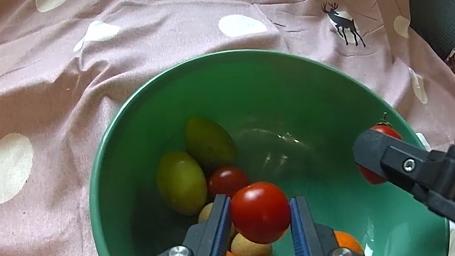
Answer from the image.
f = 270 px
As seen in the frame, should the green bowl near 292,114 be carried up or down to reach the green fruit near 181,183?
Answer: down
To reach the green bowl near 292,114, does the green fruit near 181,183 need to go left or right, judging by the image?
Answer: right
Which way must the red tomato near 261,214 move to reach the green fruit near 181,183, left or right?
Answer: left
